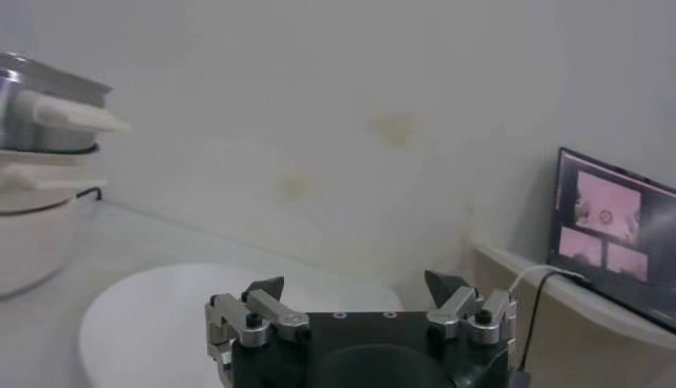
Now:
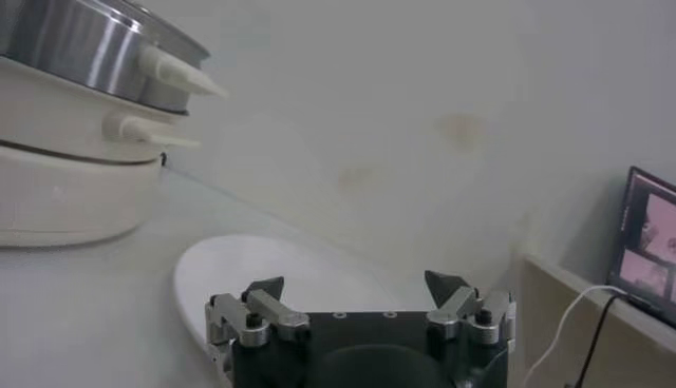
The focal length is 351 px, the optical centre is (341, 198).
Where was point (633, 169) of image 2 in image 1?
[561, 149]
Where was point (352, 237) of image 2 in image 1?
[304, 249]
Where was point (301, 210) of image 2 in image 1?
[250, 228]
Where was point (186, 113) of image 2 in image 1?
[95, 150]
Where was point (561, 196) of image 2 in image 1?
[500, 183]
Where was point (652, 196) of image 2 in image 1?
[581, 173]
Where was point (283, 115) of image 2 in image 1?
[219, 136]
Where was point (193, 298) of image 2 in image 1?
[108, 340]
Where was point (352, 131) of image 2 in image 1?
[290, 144]
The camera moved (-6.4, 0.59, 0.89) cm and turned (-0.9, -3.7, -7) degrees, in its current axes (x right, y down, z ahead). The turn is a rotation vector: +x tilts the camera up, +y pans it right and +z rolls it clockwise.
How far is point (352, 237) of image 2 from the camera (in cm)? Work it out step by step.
Same point in image 1: (304, 249)
Lens distortion: small
With the camera's turn undone = (304, 249) rotated by (0.9, 3.7, 7) degrees = (321, 240)
Shift in x = 321 - 352 = -31 px
Pixels from centre = 321 - 341 = -20 px
Depth = (focal length * move right - pixels from centre * move ahead) / shift = (351 * (-6.4) - (-20) * 0.89) / (-31) = (-2246.4 - (-17.8)) / (-31) = -2228.6 / (-31) = 71.9 cm
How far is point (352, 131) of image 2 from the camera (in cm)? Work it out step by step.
Same point in image 1: (290, 144)
Lens distortion: small
With the camera's turn undone = (290, 144) rotated by (0.9, 3.7, 7) degrees = (320, 134)
Shift in x = 320 - 352 = -32 px
Pixels from centre = 320 - 341 = -21 px
Depth = (focal length * move right - pixels from centre * move ahead) / shift = (351 * (-6.4) - (-21) * 0.89) / (-32) = (-2246.4 - (-18.69)) / (-32) = -2227.71 / (-32) = 69.6 cm
